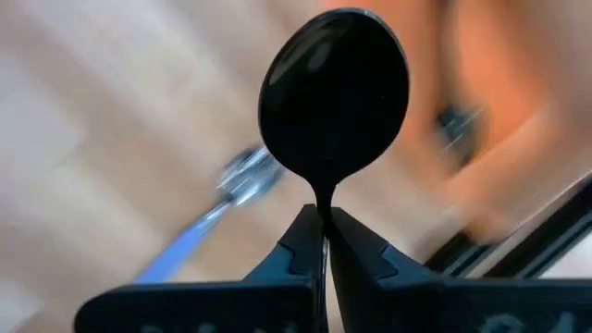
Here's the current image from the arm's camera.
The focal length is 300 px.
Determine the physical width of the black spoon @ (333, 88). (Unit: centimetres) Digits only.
4.3
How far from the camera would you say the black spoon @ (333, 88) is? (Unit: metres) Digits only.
0.087
